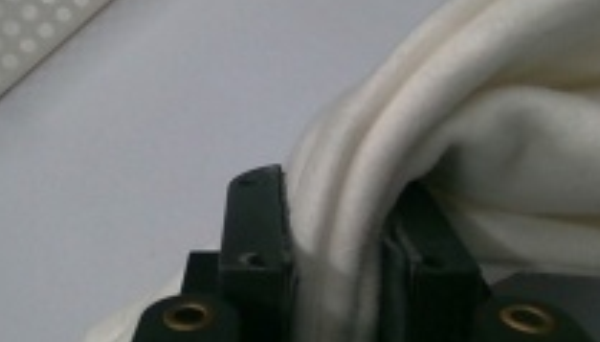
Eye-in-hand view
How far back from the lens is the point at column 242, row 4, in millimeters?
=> 323mm
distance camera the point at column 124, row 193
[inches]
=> 10.8in
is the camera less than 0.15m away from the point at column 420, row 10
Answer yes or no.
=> No
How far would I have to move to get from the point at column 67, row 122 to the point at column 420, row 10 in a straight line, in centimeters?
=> 19.0cm
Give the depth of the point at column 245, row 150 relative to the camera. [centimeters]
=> 26.0cm
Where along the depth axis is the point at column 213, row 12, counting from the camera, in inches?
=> 13.0in
